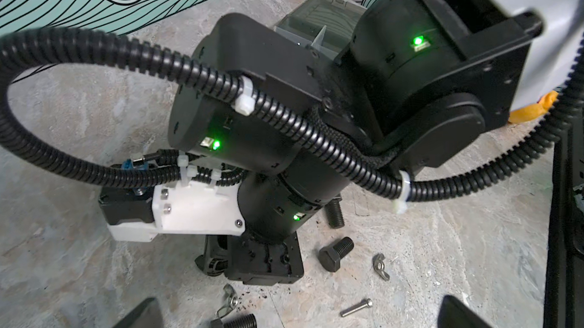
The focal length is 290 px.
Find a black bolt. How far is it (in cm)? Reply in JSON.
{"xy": [330, 255], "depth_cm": 30.7}
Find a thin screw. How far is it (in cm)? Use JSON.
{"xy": [364, 303], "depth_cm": 30.4}
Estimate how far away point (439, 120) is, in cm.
12.8
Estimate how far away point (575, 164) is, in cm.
48.9
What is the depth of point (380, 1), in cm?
15.7
